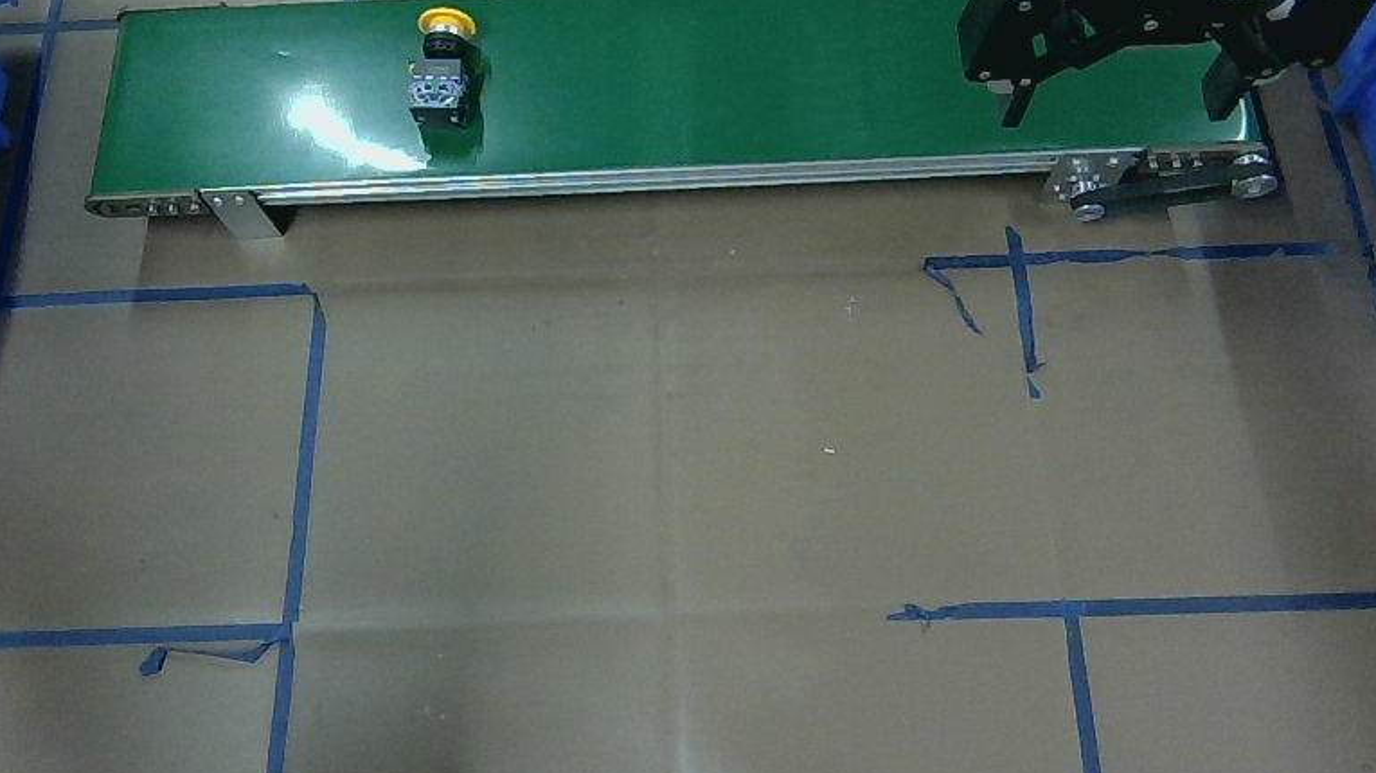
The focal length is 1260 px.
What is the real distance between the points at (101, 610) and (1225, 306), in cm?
77.1
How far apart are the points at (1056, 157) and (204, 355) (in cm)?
59.9
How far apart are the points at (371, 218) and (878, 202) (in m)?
0.367
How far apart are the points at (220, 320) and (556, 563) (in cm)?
30.2
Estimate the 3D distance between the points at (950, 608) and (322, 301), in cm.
47.3
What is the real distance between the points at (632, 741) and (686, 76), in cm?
43.8
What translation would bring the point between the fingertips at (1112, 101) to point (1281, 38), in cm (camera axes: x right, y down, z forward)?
5.1, -1.8, -5.0
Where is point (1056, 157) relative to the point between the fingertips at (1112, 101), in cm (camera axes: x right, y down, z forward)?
6.4, -0.4, 26.7
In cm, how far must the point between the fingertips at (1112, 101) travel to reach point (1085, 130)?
27.7
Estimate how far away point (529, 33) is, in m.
0.896
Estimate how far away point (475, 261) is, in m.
0.899
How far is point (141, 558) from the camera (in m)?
0.822
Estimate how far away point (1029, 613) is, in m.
0.774
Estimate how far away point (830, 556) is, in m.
0.797
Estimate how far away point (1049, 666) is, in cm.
76.5
